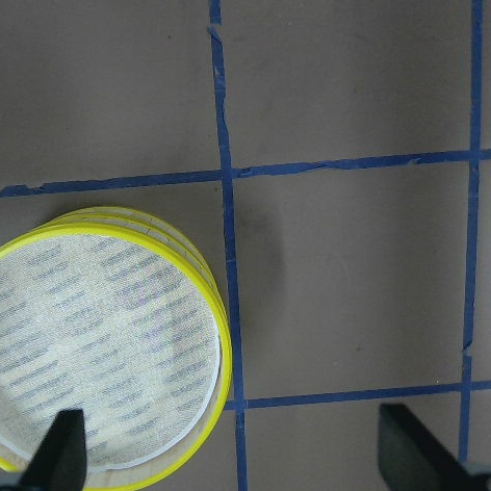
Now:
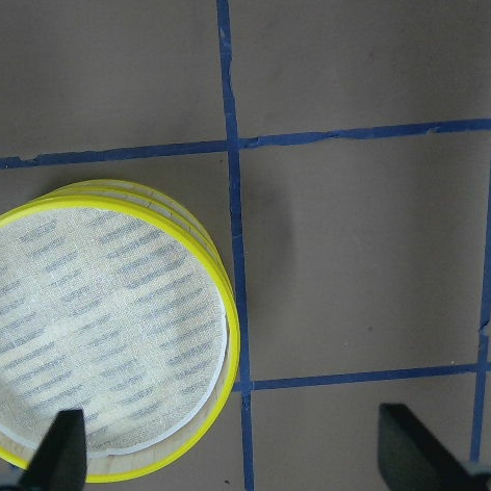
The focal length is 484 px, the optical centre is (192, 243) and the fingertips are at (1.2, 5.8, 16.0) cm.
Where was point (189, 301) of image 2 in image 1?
[185, 321]
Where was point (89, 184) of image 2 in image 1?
[92, 211]
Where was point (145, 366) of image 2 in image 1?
[143, 384]
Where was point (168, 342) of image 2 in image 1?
[164, 361]
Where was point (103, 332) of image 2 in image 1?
[103, 351]
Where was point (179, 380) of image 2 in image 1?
[175, 397]
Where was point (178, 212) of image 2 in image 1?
[175, 238]
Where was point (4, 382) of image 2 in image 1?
[9, 398]
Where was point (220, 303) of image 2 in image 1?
[213, 324]
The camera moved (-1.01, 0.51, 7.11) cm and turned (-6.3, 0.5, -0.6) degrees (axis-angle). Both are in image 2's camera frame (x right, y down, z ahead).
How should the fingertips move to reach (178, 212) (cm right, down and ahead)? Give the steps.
In image 1: (175, 238)
Lens distortion: too large to triangulate
Estimated depth ≈ 35.7 cm
Right of the camera = (x − centre x) × depth / focal length = (178 − 192) × 35.7 / 484 = -1.0 cm
Down from the camera = (y − centre y) × depth / focal length = (212 − 243) × 35.7 / 484 = -2.3 cm
From the fingertips = (right, down, depth) − fingertips = (-1.0, -2.3, 35.7) − (1.2, 5.8, 16.0) = (-2.2, -8.1, 19.7) cm
Between the fingers? no
